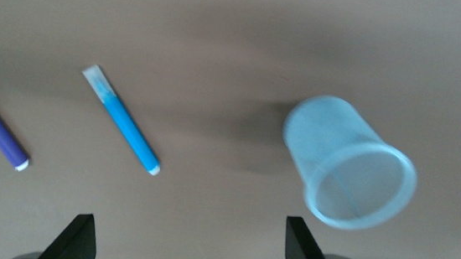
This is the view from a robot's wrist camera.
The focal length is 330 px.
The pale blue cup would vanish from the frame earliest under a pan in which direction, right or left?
left

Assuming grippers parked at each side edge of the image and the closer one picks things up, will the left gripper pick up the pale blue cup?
no

